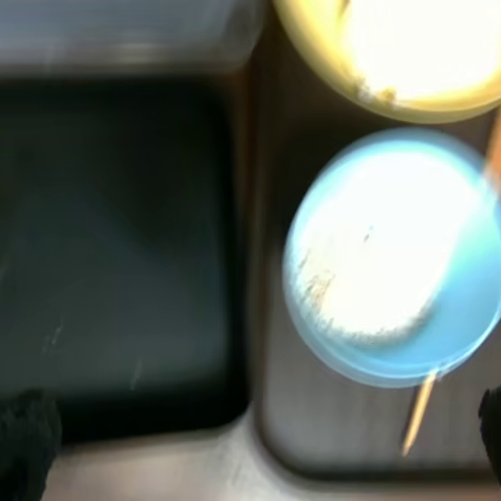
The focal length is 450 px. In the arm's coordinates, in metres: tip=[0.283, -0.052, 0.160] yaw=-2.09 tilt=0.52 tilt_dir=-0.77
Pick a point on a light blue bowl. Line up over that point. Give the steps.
Light blue bowl: at (394, 366)
Spot straight below the gripper: (224, 321)
Error right in the image ≈ 0.092 m
Error up in the image ≈ -0.022 m
Image right, in the arm's axes = (cos(yaw), sin(yaw)) = (cos(-2.09), sin(-2.09)) = (-0.496, -0.868)
Image up, in the arm's axes = (-sin(yaw), cos(yaw)) = (0.868, -0.496)
Move = error right · image right + error up · image up = 0.092 · (-0.496, -0.868) + (-0.022) · (0.868, -0.496) = (-0.065, -0.069) m
Goal = tip + move = (0.283, -0.052) + (-0.065, -0.069) = (0.218, -0.121) m
Distance to move = √((-0.065)² + (-0.069)²) = 0.095 m
Lined up before the move (within 0.02 m)? 0.095 ≥ 0.02, so no
